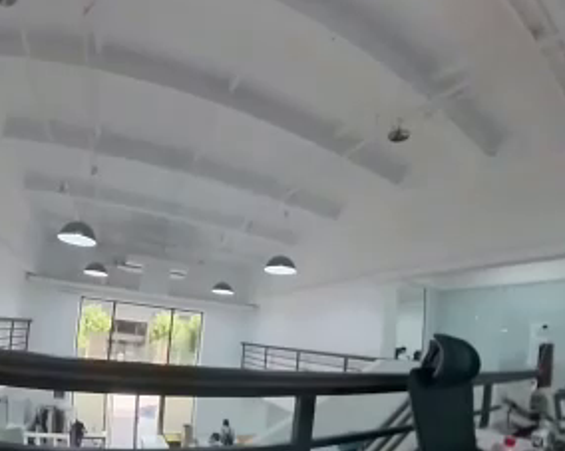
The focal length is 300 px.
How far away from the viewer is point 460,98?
2.848 meters

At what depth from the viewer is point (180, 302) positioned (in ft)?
17.887

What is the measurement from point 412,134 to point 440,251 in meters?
1.437

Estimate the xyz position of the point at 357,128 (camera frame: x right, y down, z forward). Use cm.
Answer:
(85.0, -114.0, 354.6)

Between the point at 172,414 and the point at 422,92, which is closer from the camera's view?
the point at 422,92

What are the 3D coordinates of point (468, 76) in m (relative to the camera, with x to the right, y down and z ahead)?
(1.703, -1.472, 2.628)

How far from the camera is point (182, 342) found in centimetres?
522.8

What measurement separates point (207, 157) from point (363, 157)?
198.9 cm

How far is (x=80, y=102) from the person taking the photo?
117.62 inches

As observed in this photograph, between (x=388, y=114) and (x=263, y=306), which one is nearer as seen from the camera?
(x=388, y=114)

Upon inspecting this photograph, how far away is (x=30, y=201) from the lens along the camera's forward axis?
3998 millimetres

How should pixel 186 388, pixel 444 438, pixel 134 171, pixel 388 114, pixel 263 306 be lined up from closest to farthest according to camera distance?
pixel 186 388, pixel 444 438, pixel 388 114, pixel 134 171, pixel 263 306

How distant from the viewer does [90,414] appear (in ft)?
13.420

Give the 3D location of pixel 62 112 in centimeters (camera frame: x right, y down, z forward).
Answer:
(-244.5, -146.0, 304.9)

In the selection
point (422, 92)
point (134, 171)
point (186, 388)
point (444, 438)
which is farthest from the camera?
point (134, 171)

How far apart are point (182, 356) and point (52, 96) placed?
182.67 inches

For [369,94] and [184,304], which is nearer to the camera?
[369,94]

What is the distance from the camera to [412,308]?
4.756 meters

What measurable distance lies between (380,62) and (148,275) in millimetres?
4883

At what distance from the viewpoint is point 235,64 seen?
113.00 inches

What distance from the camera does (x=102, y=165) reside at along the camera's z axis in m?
3.797

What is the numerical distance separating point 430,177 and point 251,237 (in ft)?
10.137

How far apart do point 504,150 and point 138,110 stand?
4.196 meters
